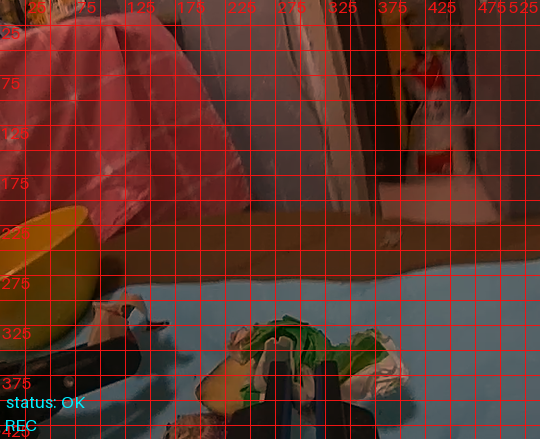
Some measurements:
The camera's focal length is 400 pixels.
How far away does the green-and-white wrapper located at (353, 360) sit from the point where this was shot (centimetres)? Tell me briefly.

Somewhere near 12.7 cm.

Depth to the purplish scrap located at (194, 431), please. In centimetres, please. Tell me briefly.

About 13.0 cm.

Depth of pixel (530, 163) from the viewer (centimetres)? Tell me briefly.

87.3 cm.

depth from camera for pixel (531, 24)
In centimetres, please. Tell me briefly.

Around 71.3 cm.

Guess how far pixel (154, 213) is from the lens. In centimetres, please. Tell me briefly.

I'd say 54.1 cm.

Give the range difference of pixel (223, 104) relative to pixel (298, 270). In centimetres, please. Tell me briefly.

Roughly 47.4 cm.

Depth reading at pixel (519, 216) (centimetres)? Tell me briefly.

It's 95.1 cm away.

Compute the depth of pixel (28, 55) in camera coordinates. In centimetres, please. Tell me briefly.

The depth is 36.7 cm.

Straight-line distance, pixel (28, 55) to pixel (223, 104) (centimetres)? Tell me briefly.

Best guess: 38.5 cm.

